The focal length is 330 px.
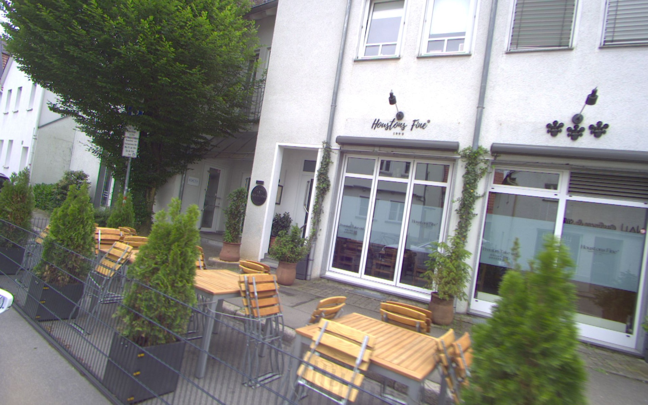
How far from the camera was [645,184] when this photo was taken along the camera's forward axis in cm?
533

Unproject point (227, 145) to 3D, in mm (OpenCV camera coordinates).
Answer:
(-3028, -1965, 10297)

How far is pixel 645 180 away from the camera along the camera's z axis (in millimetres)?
5351

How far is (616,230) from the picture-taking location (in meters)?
5.81

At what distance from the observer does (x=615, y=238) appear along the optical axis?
555cm

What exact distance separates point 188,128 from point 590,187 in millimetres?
8572

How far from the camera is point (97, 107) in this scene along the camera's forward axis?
314 inches

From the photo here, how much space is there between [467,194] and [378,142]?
1.96 m

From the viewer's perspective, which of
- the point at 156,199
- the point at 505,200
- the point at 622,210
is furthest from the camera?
the point at 156,199

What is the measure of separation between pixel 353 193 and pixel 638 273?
9758 mm

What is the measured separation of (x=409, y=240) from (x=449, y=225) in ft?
2.91

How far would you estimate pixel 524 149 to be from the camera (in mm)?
5665

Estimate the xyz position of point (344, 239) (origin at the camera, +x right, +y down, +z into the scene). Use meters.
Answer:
(0.48, 0.67, 8.45)

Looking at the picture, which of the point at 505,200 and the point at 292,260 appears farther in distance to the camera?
the point at 505,200

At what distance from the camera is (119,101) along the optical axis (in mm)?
7413

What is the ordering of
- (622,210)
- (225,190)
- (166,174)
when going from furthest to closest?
(225,190) → (166,174) → (622,210)

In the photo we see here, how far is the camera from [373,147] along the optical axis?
23.0ft

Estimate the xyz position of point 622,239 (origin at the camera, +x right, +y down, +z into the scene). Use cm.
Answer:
(491, 44, 551)

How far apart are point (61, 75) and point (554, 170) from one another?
32.7 ft

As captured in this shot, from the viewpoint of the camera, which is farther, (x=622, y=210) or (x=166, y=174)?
(x=166, y=174)

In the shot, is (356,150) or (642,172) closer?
(642,172)

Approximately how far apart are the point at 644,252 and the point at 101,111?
466 inches

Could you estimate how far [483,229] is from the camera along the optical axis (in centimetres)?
612
